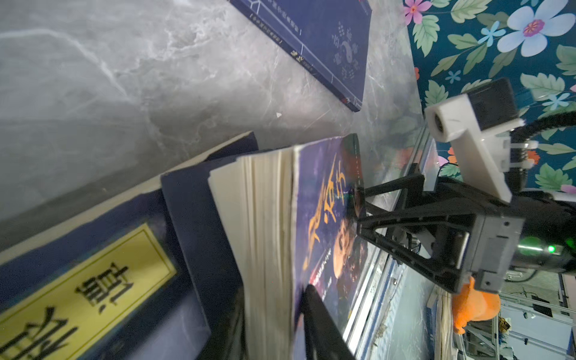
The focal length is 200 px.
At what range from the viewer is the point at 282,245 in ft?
0.261

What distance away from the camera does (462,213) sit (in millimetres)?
148

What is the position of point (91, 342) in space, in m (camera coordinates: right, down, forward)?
(-0.074, 0.060, 0.080)

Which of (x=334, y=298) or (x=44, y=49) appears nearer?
(x=44, y=49)

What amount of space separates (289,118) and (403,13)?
425 mm

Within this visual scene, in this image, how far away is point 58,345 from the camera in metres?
0.073

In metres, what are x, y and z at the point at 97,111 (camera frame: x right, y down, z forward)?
(-0.084, -0.031, 0.094)

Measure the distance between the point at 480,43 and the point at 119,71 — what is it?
0.644 m

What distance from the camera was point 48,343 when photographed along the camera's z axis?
71 millimetres

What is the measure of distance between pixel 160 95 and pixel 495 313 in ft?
2.936

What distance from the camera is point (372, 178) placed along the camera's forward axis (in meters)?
0.298

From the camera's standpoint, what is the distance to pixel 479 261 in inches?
5.89

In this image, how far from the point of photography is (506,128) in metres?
0.154

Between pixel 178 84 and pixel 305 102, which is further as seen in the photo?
pixel 305 102

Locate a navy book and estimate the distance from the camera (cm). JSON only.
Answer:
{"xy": [93, 280], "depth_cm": 8.0}

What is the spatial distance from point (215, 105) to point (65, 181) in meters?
0.084

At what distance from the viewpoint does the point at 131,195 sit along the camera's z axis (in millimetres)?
89

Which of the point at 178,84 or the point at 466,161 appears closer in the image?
the point at 178,84
